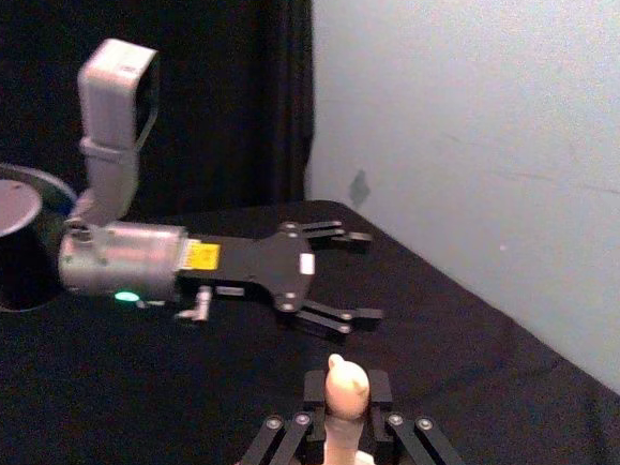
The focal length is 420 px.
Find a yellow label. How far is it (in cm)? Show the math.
Pixel: (203, 255)
Edge pixels: (187, 254), (219, 258)
Size in the image = √((219 - 187)² + (258 - 254)²) = 32 px
Real size ≈ 2.3 cm
Depth = focal length · real size / size in the image = 420 · 2.3 / 32 = 30.2 cm
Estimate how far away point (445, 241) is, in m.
0.59
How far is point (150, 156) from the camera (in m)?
0.83
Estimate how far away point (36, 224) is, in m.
0.27
